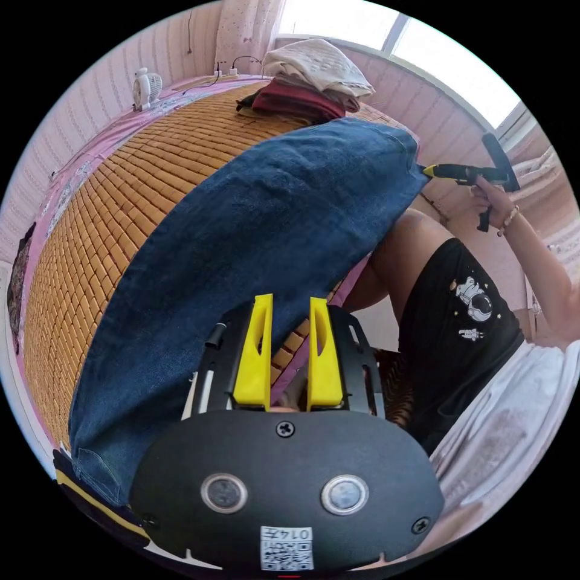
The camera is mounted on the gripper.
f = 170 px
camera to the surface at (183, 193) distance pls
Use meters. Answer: about 0.270 meters
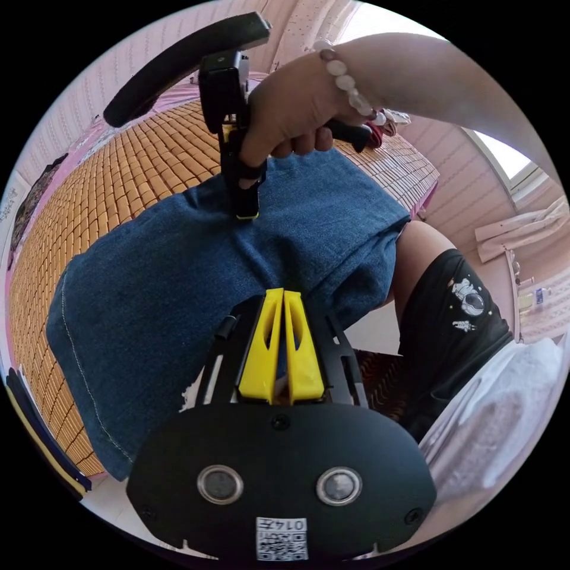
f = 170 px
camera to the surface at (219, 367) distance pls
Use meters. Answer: about 0.068 meters
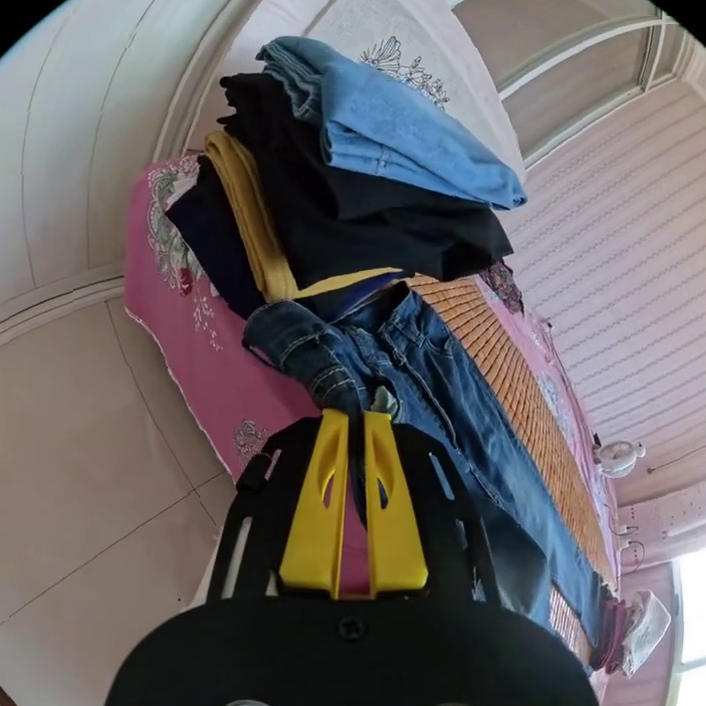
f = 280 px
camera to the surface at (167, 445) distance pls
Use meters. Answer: about 0.688 meters
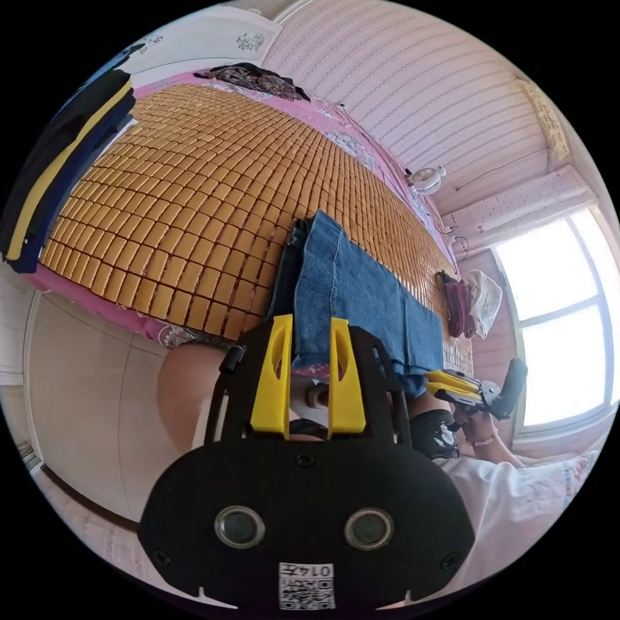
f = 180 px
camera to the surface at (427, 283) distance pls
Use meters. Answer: about 0.758 meters
